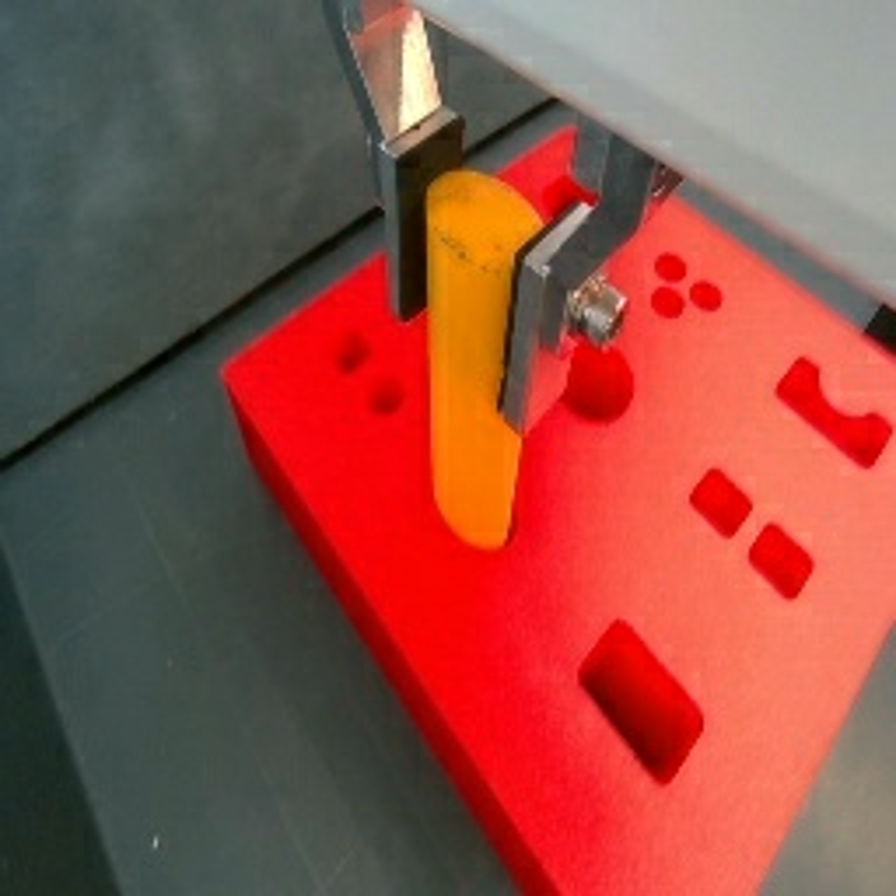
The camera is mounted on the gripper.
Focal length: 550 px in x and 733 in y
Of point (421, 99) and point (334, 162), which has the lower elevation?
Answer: Point (334, 162).
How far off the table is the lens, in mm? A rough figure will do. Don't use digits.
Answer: Two hundred twenty-two millimetres.
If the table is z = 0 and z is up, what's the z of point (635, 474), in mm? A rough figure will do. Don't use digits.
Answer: Forty-nine millimetres.
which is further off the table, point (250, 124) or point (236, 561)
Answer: Point (250, 124).
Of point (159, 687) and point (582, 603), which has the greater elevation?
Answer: Point (582, 603).
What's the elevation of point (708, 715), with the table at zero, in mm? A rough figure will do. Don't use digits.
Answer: Forty-nine millimetres.
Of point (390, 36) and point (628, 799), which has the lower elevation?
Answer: Point (628, 799).
